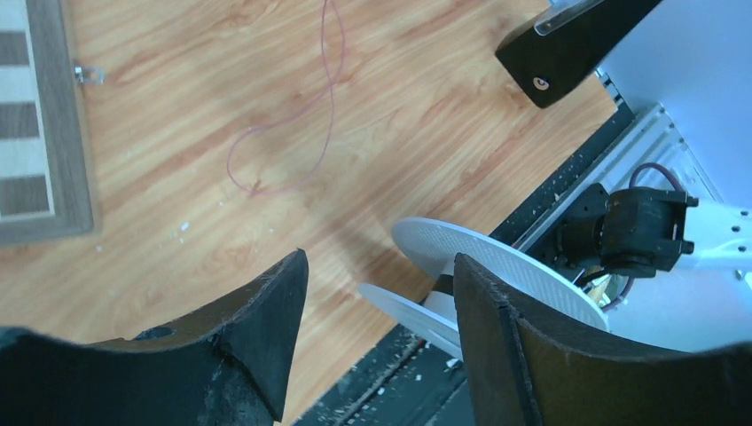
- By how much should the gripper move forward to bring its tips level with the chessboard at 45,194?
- 4.8 in
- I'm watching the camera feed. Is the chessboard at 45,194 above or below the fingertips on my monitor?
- Above
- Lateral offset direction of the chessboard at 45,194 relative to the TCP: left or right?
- Left
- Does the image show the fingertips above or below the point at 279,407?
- Above
